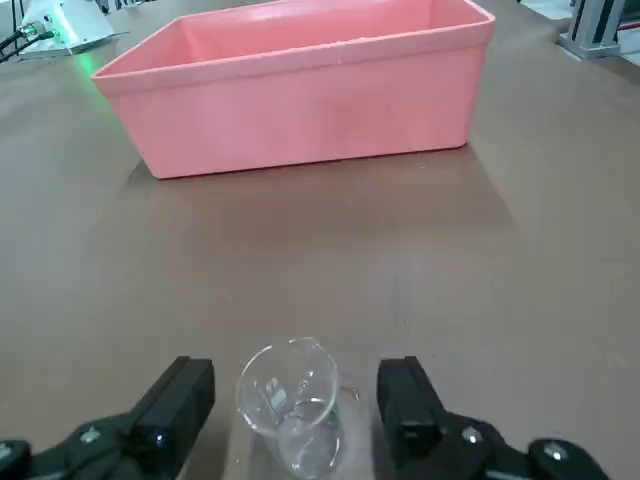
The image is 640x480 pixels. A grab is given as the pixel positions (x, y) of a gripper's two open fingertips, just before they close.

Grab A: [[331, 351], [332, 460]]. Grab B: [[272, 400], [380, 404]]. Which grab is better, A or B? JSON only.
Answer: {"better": "B", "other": "slips"}

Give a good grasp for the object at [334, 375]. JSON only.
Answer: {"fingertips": [[281, 386], [387, 414]]}

